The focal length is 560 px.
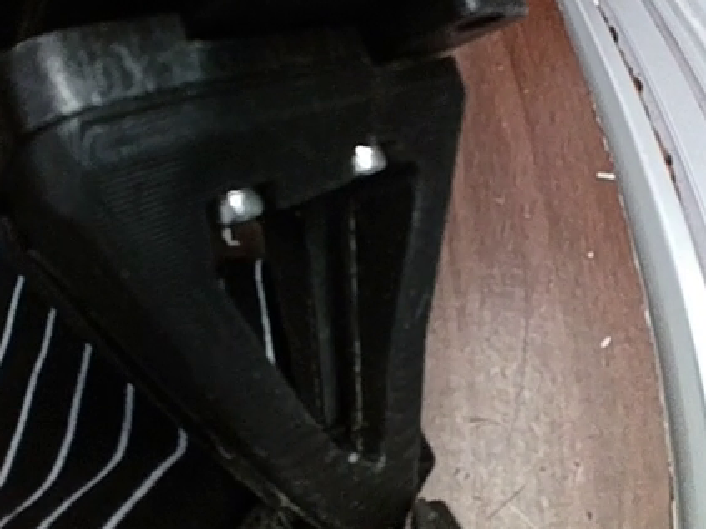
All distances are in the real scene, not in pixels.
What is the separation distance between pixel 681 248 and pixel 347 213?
119 mm

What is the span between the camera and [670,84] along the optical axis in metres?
0.192

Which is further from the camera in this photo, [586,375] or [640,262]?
[640,262]

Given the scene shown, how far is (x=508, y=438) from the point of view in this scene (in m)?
0.115

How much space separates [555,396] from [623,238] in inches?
2.19

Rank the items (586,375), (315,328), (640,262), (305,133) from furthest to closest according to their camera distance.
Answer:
(640,262) > (586,375) > (315,328) > (305,133)

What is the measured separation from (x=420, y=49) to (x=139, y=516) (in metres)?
0.096

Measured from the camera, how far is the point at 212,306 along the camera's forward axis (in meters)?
0.059

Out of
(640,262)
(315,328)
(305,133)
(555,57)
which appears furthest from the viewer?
(555,57)

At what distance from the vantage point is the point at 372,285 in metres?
0.082

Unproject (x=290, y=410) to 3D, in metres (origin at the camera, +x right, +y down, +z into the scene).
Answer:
(-0.008, 0.019, 0.071)

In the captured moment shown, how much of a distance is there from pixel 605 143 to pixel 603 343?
0.244ft

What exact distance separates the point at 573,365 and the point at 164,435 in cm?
9.3

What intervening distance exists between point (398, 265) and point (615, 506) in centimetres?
7.9

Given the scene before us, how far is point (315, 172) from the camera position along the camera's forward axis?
0.065 metres

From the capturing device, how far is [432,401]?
119mm

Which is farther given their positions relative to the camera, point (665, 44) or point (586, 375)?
point (665, 44)

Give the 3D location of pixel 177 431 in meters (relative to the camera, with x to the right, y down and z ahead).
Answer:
(-0.035, 0.034, 0.106)

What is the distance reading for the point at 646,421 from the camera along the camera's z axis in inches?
4.66

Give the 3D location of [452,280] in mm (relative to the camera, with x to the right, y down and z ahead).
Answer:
(24, 4, 136)

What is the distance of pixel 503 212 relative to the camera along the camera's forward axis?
0.490 ft

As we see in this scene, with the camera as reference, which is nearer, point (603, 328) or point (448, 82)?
point (448, 82)

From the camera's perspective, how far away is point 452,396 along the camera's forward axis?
12.0 cm
